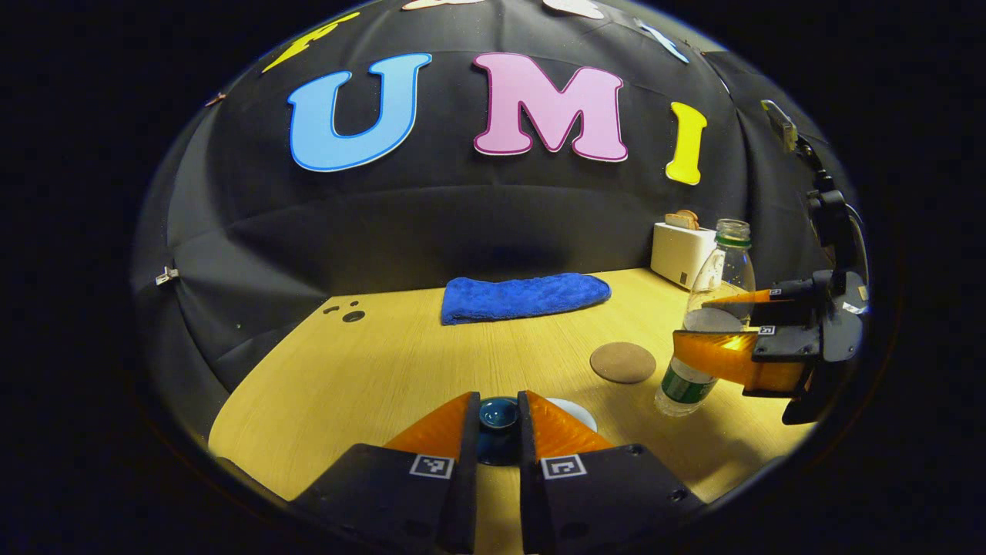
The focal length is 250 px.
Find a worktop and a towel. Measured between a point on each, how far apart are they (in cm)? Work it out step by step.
Worktop: pixel (370, 370), depth ≈ 31.1 cm
Towel: pixel (524, 297), depth ≈ 49.5 cm
Difference across the image ≈ 26.9 cm
Depth difference = 49.5 − 31.1 = 18.4 cm
Straight-line distance = √(difference across the image² + depth difference²) = √(26.9² + 18.4²) = 32.6 cm
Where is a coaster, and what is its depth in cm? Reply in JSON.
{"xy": [622, 361], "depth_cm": 28.6}
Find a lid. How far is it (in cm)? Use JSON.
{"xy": [497, 417], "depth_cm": 11.5}
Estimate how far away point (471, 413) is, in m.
0.109
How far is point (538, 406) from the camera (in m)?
0.114
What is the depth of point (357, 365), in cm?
31.9
